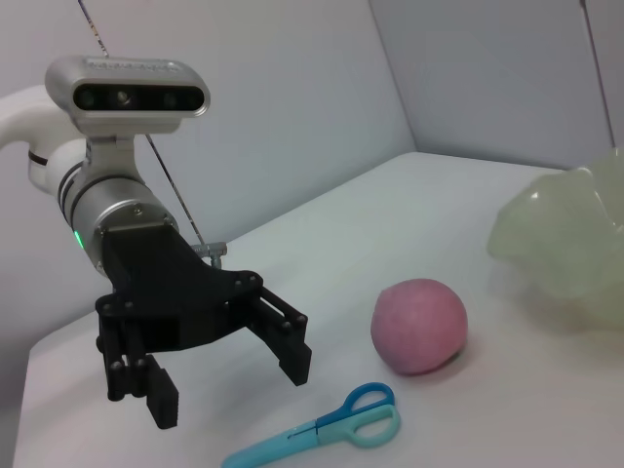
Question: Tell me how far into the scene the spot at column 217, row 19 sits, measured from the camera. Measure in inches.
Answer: About 31.0 in

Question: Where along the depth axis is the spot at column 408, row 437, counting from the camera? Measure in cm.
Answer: About 35.8 cm

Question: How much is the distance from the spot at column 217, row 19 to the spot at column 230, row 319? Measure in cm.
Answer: About 56.9 cm

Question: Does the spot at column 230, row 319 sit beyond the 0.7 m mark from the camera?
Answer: No

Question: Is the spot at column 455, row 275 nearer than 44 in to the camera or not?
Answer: Yes

